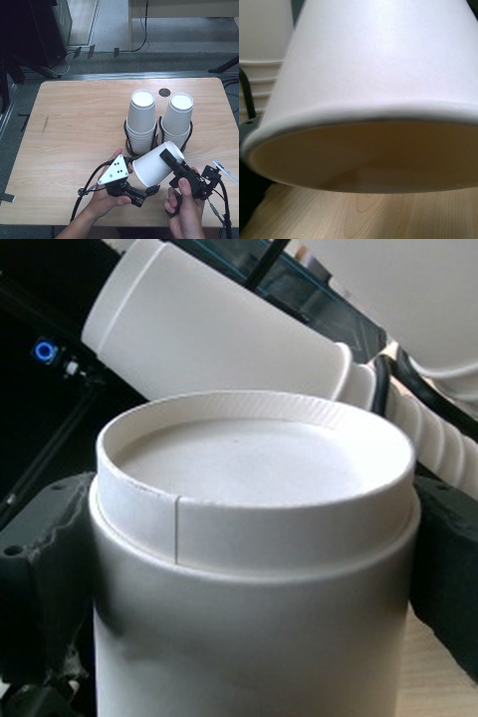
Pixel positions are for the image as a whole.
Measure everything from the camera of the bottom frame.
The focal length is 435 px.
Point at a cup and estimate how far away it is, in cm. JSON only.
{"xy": [251, 568], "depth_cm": 6.6}
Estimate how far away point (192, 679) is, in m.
0.07
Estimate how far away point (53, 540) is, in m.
0.07
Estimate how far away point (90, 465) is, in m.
1.43
